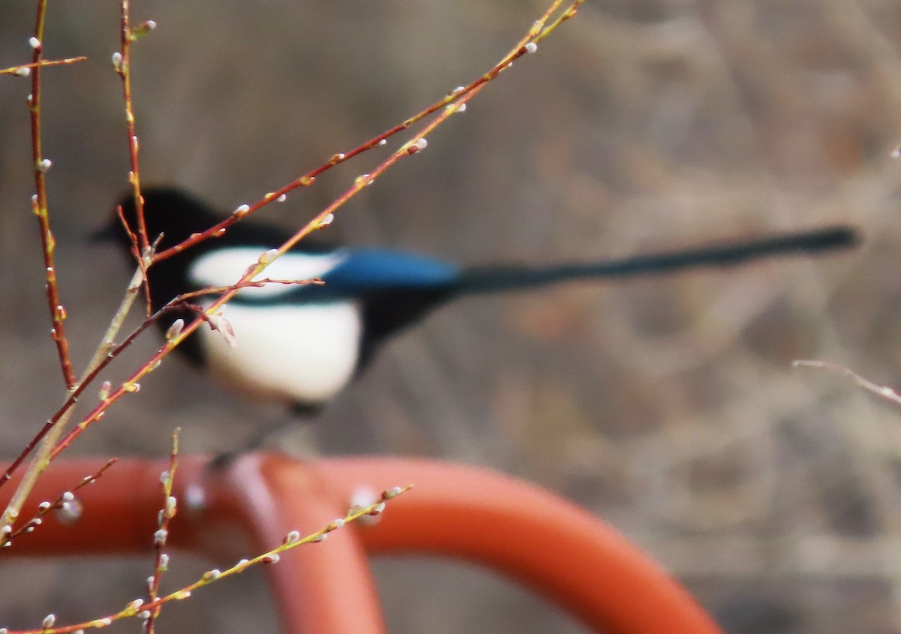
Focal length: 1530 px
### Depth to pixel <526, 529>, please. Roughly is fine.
Maybe 0.88 metres.

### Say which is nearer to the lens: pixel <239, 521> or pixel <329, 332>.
The nearer one is pixel <239, 521>.

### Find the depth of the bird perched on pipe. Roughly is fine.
Close to 1.02 metres.

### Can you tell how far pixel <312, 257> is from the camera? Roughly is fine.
Its depth is about 1.04 metres.

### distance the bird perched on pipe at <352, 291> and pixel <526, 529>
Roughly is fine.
That's roughly 0.22 metres.

